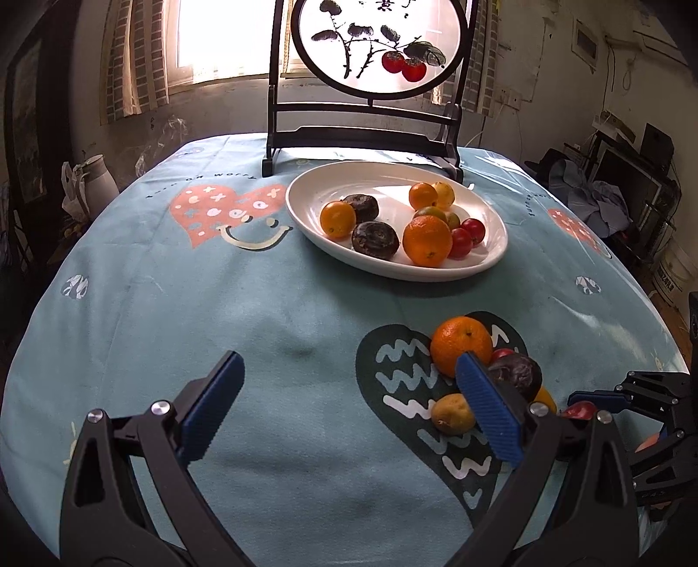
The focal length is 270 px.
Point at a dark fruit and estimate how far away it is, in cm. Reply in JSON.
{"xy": [374, 239], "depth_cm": 23.3}
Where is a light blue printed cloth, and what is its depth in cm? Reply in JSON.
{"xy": [328, 463], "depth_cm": 12.3}
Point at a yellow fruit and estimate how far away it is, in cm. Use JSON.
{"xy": [452, 414], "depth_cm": 13.3}
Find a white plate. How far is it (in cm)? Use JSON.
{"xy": [388, 182], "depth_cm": 37.8}
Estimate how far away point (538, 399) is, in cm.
12.3
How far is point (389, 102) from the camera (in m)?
0.921
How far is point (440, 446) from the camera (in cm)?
13.4
